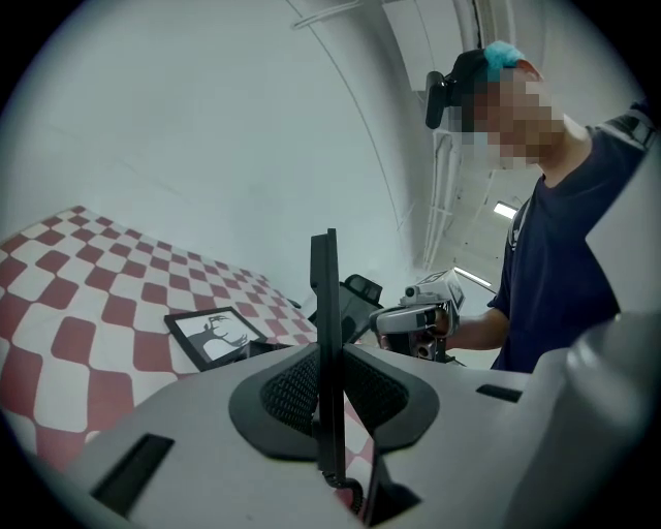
<question>For the spot at pixel [215, 152] and the spot at pixel [288, 273], whose distance to the camera is larger?</question>
<answer>The spot at pixel [288, 273].</answer>
<question>Say which is nearer to the lens: the spot at pixel [282, 196] or the spot at pixel [453, 150].</question>
<answer>The spot at pixel [282, 196].</answer>
<question>Report the depth value at the spot at pixel [400, 284].</question>
<answer>About 4224 mm.</answer>
<question>how far between the spot at pixel [453, 150] and the spot at pixel [288, 273]</question>
<answer>About 2073 mm.</answer>
<question>What depth would a depth sensor at the camera report for the spot at pixel [345, 292]?</question>
<answer>About 1365 mm.</answer>
